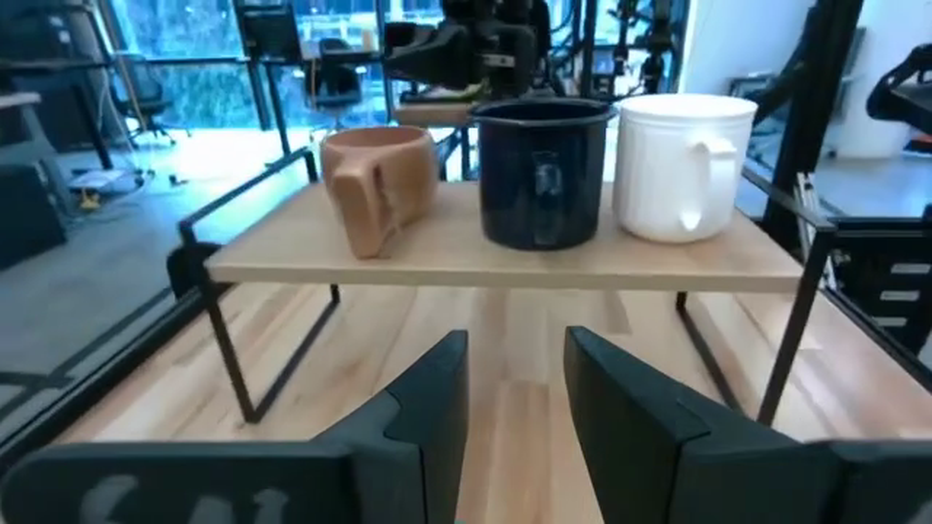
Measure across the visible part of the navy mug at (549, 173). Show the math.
Actual size ≈ 8.1 cm
Opposite edges: (481, 176), (602, 172)
Size in the image = √((602 - 481)² + (176 - 172)²) = 121 px
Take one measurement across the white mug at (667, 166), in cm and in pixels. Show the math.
Actual size ≈ 7.7 cm
Opposite edges: (617, 162), (740, 173)
Size in the image = √((740 - 617)² + (173 - 162)²) = 123 px
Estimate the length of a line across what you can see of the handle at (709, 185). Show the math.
Actual size ≈ 5.4 cm
Opposite edges: (704, 217), (719, 137)
Size in the image = √((719 - 704)² + (217 - 137)²) = 81 px
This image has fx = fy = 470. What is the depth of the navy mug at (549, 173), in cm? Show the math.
Depth = focal length × actual size / size in the image = 470 × 8.1 / 121 = 31.5 cm
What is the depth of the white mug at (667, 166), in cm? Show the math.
Depth = focal length × actual size / size in the image = 470 × 7.7 / 123 = 29.4 cm
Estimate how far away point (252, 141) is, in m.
4.437
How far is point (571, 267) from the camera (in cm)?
30.7
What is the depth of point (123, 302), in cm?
215.6
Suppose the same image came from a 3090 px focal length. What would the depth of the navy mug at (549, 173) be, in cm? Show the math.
Depth = focal length × actual size / size in the image = 3090 × 8.1 / 121 = 206.9 cm
